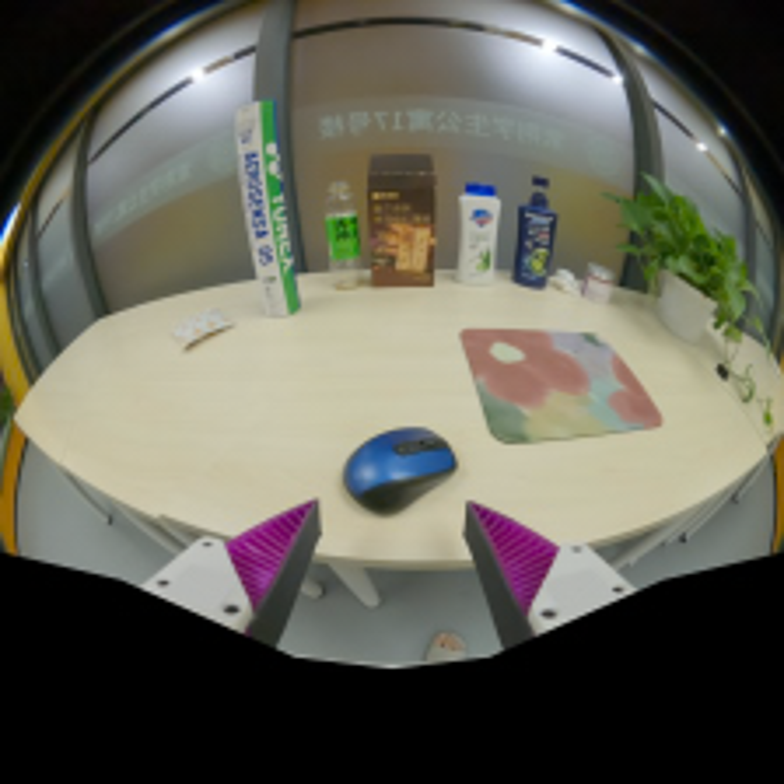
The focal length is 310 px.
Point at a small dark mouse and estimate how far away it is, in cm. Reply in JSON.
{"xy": [390, 470], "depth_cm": 21.6}
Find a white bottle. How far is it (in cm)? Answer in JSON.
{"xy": [481, 208], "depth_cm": 45.8}
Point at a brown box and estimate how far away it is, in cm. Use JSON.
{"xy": [400, 190], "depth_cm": 43.4}
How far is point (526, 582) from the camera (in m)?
0.08
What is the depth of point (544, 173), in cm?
53.3
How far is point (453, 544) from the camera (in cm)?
20.3
